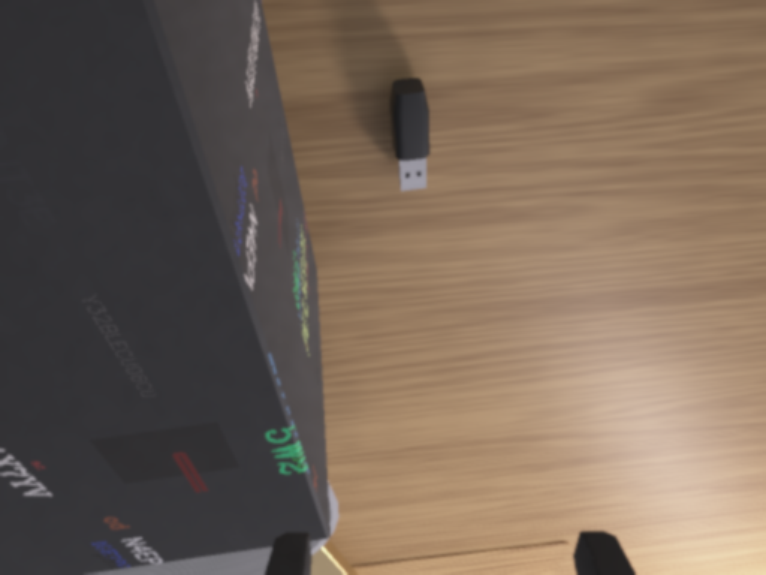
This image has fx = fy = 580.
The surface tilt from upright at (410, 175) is 90°.
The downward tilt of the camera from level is 45°.
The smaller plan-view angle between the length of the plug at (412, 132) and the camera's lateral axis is 86°.
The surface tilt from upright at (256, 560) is 21°.
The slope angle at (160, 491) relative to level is 0°.
